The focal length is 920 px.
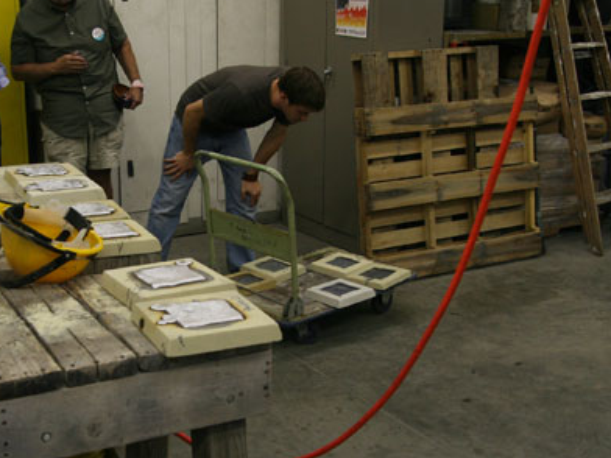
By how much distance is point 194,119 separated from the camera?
497 centimetres

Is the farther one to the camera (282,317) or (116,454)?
(282,317)

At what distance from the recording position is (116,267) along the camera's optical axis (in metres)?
2.83

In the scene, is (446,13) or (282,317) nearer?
(282,317)

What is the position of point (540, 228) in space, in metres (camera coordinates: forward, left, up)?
(6.57, -1.60, 0.00)

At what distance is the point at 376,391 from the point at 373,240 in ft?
5.58

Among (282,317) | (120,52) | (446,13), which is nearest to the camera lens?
(282,317)

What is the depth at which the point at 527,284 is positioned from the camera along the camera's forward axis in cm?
592

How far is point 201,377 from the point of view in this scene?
225 centimetres

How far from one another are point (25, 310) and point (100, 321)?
22cm

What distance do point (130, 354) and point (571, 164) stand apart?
5264mm

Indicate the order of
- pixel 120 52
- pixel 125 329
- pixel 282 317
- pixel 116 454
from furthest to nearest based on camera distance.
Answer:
pixel 120 52
pixel 282 317
pixel 116 454
pixel 125 329

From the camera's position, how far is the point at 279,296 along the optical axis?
16.2ft

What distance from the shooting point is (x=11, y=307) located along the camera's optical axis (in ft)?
7.92

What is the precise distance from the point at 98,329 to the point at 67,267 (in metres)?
0.40

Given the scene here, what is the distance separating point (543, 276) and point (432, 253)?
724 mm

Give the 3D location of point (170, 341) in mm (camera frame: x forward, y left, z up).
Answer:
(2150, 320, -268)

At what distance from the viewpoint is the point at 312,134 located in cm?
667

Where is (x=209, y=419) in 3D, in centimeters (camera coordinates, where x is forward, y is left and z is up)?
(230, 24, -49)

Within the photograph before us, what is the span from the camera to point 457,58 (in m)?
6.37

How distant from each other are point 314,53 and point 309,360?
265cm

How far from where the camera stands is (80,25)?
5.49 metres

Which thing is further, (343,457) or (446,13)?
(446,13)
